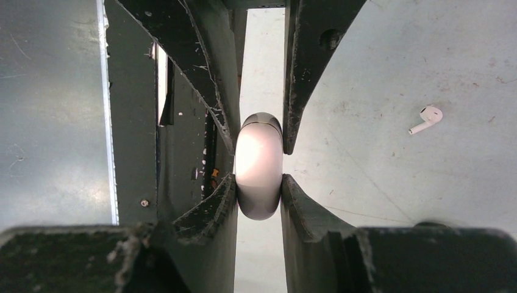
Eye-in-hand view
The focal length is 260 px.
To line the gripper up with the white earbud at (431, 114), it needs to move one hundred sixty millimetres right.
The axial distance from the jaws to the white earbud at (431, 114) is ninety-five millimetres.
